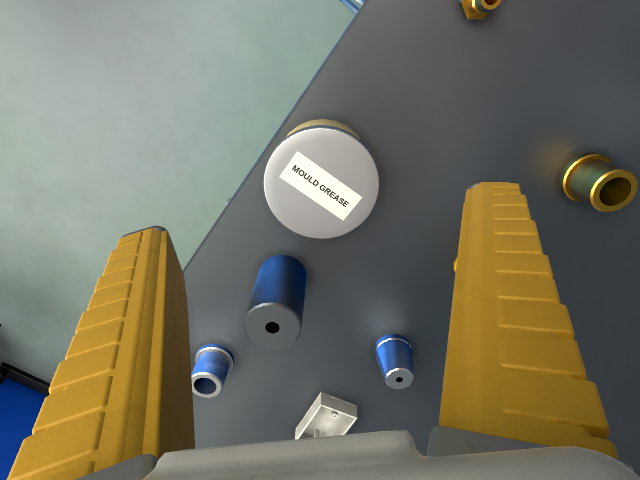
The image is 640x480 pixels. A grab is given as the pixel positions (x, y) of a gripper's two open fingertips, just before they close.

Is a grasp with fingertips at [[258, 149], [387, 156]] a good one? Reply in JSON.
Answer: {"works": true}

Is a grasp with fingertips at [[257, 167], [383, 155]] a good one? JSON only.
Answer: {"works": true}

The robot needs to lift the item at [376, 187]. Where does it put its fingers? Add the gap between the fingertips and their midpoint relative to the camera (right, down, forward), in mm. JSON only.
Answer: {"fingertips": [[256, 168], [385, 176]], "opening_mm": 90, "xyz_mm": [1, -47, 274]}

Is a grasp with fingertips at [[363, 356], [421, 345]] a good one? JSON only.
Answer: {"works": true}

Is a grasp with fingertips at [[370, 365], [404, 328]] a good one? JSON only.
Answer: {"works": true}

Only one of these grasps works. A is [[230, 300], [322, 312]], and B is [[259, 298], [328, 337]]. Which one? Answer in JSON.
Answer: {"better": "A", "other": "finger_hits_object"}

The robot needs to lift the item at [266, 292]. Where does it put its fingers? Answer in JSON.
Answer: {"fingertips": [[236, 293], [318, 308]]}

